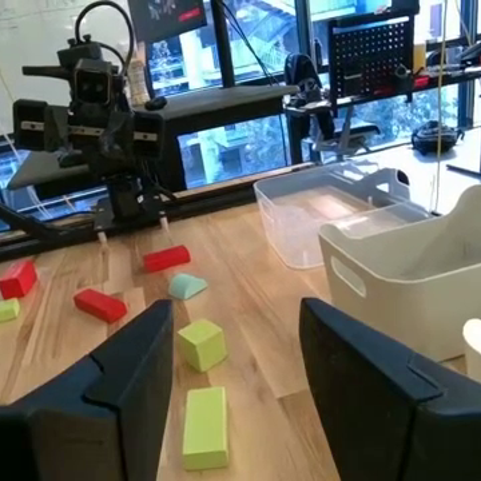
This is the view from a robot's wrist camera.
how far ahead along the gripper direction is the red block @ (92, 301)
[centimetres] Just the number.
35.5
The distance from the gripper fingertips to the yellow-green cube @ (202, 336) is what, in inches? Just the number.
10.8
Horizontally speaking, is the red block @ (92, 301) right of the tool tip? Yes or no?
no
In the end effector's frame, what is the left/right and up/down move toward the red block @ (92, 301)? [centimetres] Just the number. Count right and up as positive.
[-13.7, -18.8]
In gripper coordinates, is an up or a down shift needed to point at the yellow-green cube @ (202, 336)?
down
